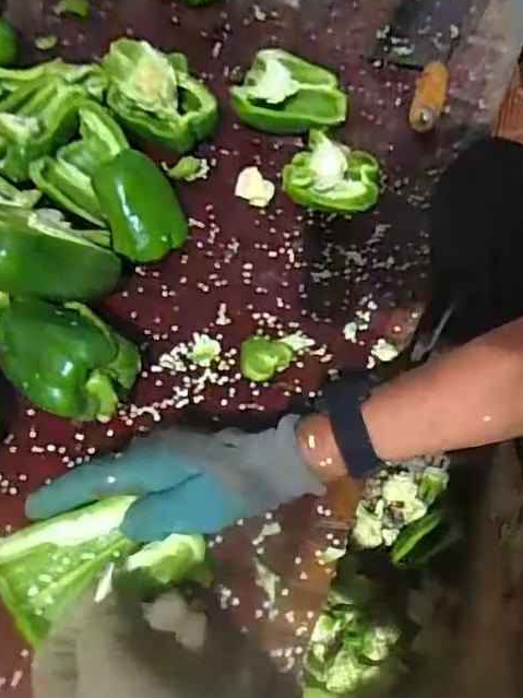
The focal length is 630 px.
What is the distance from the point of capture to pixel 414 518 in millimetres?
743

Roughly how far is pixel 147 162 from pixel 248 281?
13.3 cm

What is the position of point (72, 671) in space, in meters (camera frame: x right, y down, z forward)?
(-0.098, 0.171, 0.326)

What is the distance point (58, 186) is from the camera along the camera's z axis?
1.986ft

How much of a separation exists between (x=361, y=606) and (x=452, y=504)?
6.49 inches

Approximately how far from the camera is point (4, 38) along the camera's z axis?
67.7 cm

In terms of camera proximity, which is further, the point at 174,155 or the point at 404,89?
the point at 404,89

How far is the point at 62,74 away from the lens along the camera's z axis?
25.95 inches

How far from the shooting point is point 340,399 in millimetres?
496

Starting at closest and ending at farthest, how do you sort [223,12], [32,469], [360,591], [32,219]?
1. [32,469]
2. [32,219]
3. [360,591]
4. [223,12]

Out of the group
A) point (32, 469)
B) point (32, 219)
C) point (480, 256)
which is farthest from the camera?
point (480, 256)

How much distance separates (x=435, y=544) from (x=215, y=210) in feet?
1.467

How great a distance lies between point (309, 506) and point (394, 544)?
0.353m

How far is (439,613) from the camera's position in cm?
68.1

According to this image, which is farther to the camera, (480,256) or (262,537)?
(480,256)

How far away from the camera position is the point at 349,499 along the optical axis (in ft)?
1.428

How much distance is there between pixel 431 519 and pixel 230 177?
0.441 meters

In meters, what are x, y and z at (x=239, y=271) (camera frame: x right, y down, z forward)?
(-0.014, -0.061, 0.571)

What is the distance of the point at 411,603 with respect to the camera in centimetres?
69.1

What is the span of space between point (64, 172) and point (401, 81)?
0.367m

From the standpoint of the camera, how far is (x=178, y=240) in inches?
22.93

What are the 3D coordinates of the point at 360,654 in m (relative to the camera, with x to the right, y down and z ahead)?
(0.111, 0.342, 0.652)

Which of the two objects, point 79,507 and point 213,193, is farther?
point 213,193
